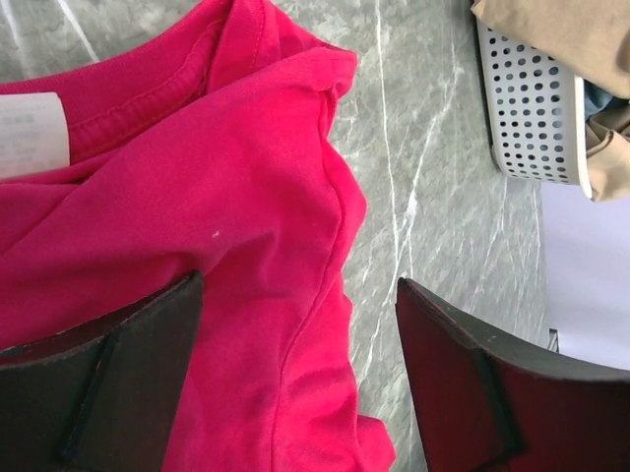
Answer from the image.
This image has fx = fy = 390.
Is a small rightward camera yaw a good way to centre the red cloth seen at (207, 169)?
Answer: no
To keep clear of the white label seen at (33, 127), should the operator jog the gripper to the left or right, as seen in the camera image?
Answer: right
